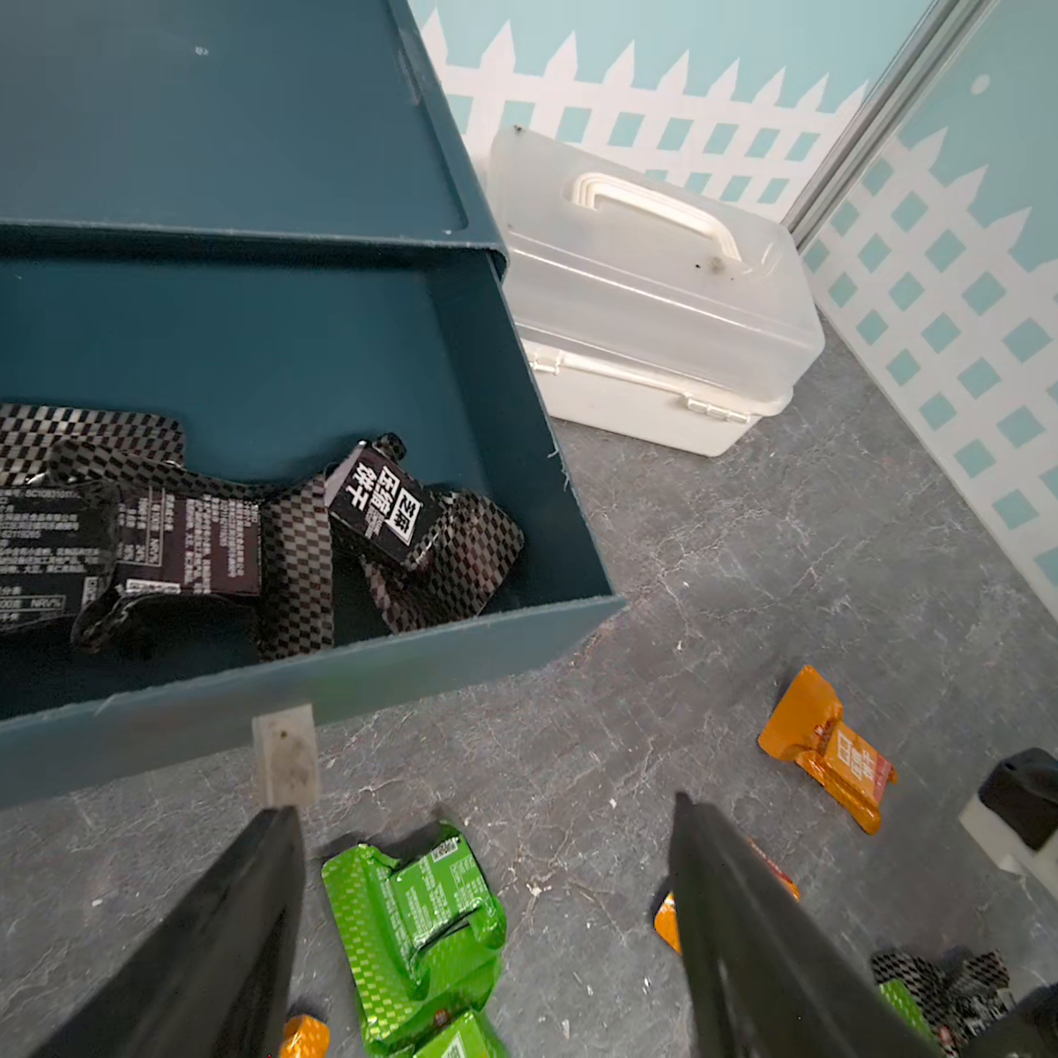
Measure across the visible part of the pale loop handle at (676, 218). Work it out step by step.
True span ~ 12.9 cm
Opposite edges: (575, 182), (735, 239)
Span in pixels = sqrt((735 - 575)**2 + (239 - 182)**2) = 170 px
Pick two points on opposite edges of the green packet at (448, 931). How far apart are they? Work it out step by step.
True span ~ 7.5 cm
Opposite edges: (348, 957), (504, 918)
Span in pixels = sqrt((504 - 348)**2 + (957 - 918)**2) = 161 px
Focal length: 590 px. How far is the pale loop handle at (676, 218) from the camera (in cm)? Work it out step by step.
Depth = focal length * true span / span in pixels = 590 * 12.9 / 170 = 44.8 cm
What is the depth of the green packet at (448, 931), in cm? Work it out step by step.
Depth = focal length * true span / span in pixels = 590 * 7.5 / 161 = 27.5 cm
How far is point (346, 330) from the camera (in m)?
0.26
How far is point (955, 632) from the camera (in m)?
0.48
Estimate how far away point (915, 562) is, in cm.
50.9
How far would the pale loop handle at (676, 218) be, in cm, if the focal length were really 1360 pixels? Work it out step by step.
Depth = focal length * true span / span in pixels = 1360 * 12.9 / 170 = 103.2 cm
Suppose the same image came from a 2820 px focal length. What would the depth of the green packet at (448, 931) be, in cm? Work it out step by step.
Depth = focal length * true span / span in pixels = 2820 * 7.5 / 161 = 131.4 cm
